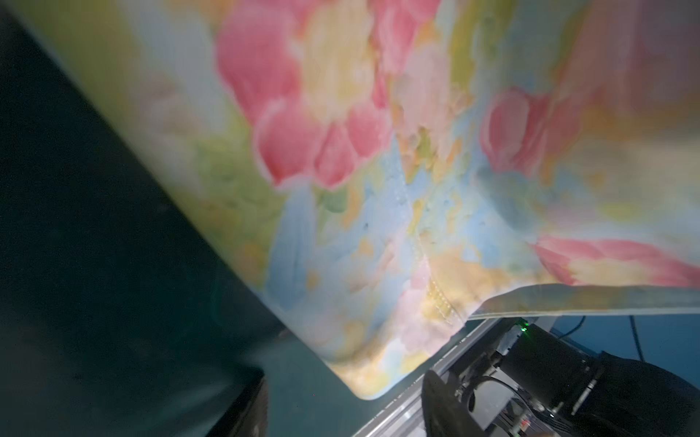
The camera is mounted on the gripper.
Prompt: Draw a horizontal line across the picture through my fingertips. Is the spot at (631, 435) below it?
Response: yes

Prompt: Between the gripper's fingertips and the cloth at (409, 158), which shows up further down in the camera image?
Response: the gripper's fingertips

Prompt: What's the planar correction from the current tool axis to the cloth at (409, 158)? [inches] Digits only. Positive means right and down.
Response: 0.7, -2.8

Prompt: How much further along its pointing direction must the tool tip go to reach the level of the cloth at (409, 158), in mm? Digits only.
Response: 11

